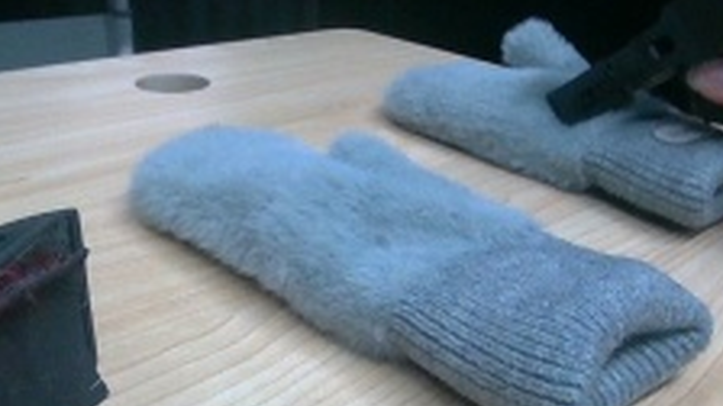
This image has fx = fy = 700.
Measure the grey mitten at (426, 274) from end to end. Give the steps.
Actual size ~ 20.7 cm
Edges: (156, 149), (660, 383)
Apparent size = sqrt((660 - 156)**2 + (383 - 149)**2) = 556 px
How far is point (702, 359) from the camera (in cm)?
22.8
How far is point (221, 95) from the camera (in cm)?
46.4
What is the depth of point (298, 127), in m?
0.415
